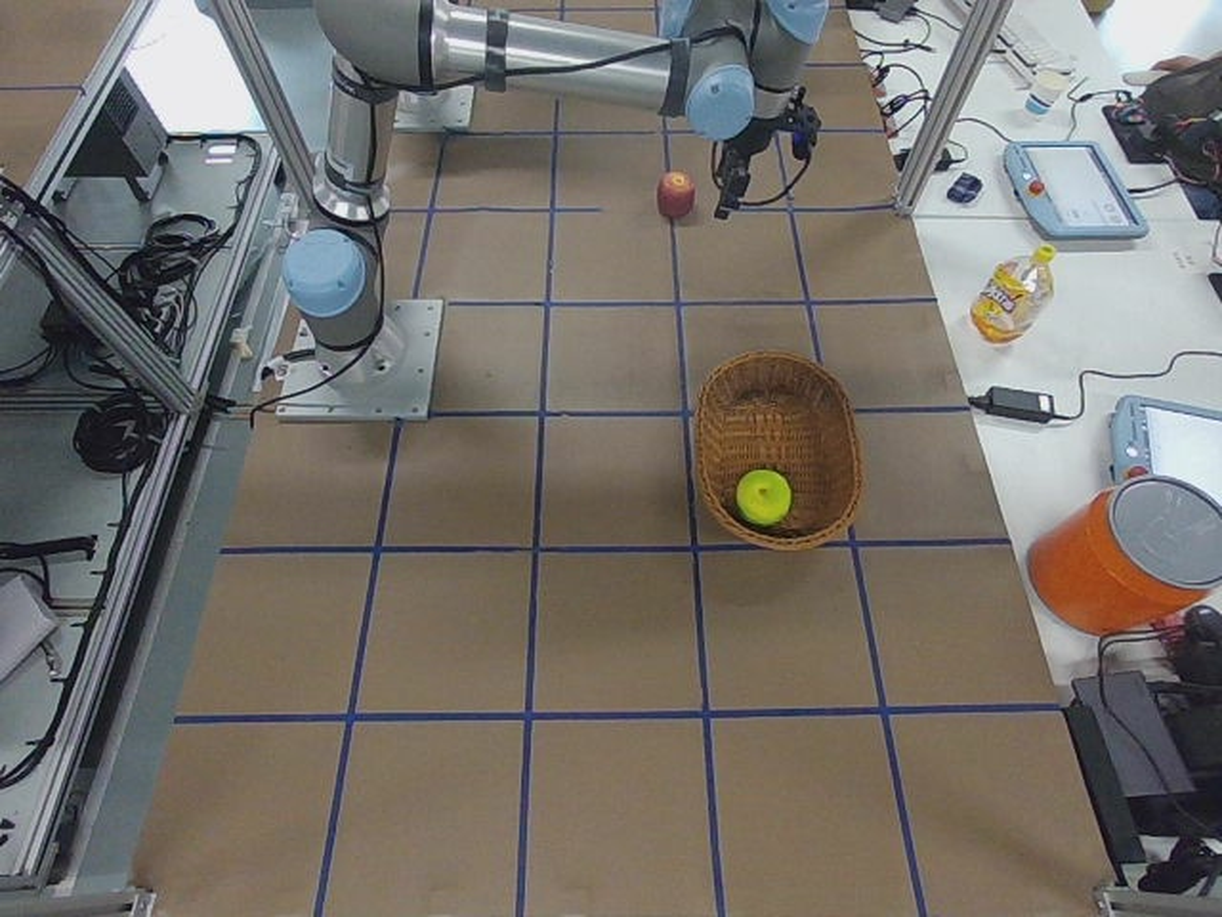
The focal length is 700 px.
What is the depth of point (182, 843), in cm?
87.3
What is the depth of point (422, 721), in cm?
94.3
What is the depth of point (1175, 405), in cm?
123.4
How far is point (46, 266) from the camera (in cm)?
147.3
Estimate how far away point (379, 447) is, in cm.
115.2
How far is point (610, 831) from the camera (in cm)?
87.6
